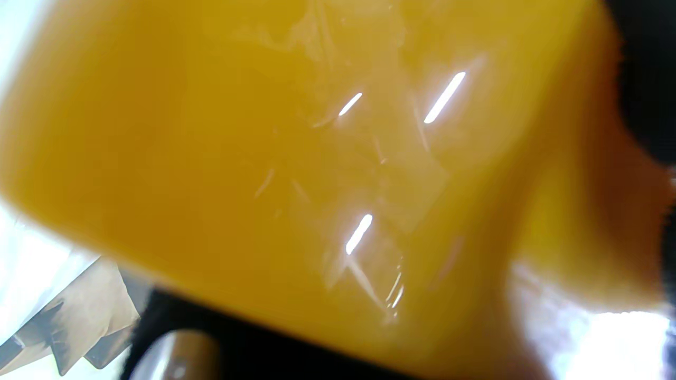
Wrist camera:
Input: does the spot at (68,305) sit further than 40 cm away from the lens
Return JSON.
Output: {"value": true}
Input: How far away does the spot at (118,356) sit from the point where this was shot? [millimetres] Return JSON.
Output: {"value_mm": 571}
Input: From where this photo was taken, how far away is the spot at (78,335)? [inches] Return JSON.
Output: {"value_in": 22.3}
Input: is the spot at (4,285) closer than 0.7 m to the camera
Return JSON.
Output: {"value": true}
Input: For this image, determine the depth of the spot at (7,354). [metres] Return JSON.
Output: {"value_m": 0.552}
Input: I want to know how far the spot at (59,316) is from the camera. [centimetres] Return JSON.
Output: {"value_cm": 56.5}
